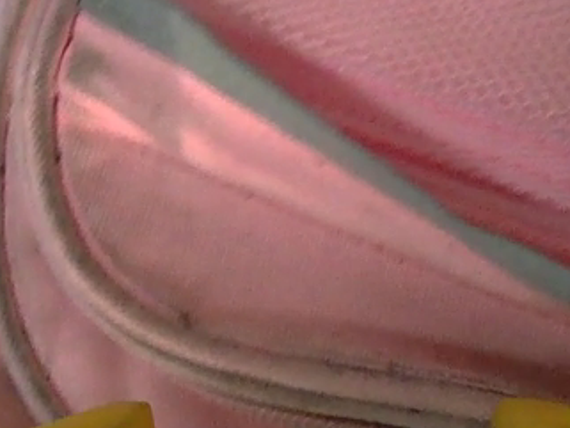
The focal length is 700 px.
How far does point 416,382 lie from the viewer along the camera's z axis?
101 millimetres

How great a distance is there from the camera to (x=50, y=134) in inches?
4.83

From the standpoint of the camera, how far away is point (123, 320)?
115 millimetres

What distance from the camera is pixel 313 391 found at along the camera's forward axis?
0.339 ft

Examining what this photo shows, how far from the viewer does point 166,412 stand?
11.5 cm

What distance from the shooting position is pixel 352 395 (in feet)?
0.335

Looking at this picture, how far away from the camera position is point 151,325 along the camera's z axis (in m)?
0.113
